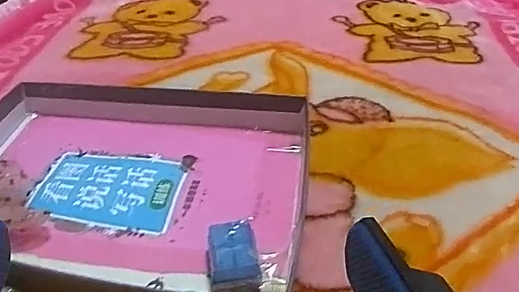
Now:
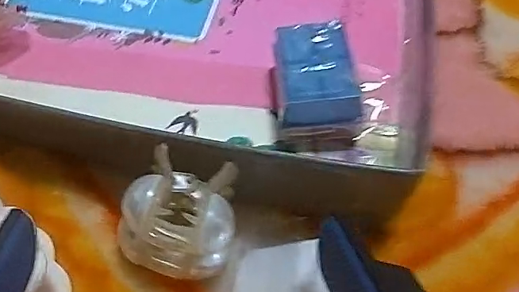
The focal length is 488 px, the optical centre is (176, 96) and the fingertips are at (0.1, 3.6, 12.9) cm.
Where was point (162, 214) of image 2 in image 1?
out of view
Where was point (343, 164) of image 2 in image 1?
out of view
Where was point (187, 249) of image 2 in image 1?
out of view
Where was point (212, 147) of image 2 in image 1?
out of view
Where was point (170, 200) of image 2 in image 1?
out of view
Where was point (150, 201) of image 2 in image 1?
out of view
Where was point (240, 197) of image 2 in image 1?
out of view
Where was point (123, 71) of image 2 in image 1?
[115, 254]
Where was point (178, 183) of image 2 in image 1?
out of view
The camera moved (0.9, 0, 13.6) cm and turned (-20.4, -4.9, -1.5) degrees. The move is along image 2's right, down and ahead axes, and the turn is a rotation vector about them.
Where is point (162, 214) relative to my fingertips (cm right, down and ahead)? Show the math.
Match in image 1: out of view, so can't triangulate
Estimated depth ≈ 14.0 cm
Right of the camera = (x − centre x) × depth / focal length = (162 − 176) × 14.0 / 488 = -0.4 cm
Down from the camera = (y − centre y) × depth / focal length = (214 − 96) × 14.0 / 488 = 3.4 cm
Offset = (right, down, depth) − fingertips = (-0.4, 3.4, 14.0) − (0.1, 3.6, 12.9) = (-0.5, -0.2, 1.1) cm
Between the fingers? maybe
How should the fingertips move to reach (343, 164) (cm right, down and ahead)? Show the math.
Match in image 1: out of view, so can't triangulate
Estimated depth ≈ 13.5 cm
Right of the camera ≈ 4.9 cm
Down from the camera ≈ 2.0 cm
Offset = (right, down, depth) − fingertips = (4.9, 2.0, 13.5) − (0.1, 3.6, 12.9) = (4.8, -1.6, 0.6) cm
Between the fingers? maybe
